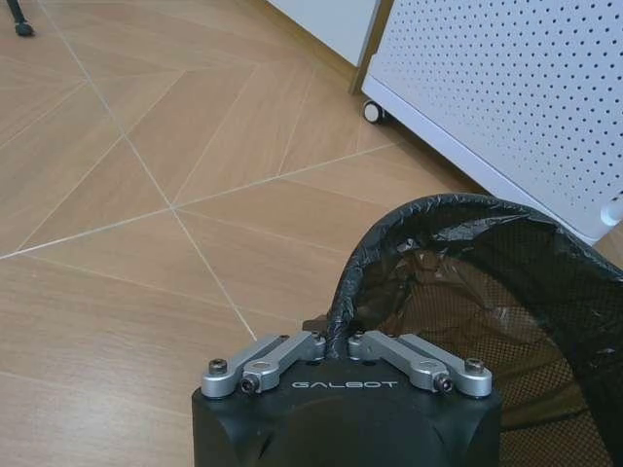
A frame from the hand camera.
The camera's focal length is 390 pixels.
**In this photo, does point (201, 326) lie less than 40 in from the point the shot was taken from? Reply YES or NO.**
YES.

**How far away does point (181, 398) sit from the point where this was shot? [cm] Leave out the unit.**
41.4

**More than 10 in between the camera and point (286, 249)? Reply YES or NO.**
YES.

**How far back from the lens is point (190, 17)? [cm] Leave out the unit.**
108.0

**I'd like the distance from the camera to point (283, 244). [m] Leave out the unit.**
0.593

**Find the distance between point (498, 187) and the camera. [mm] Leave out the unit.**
690

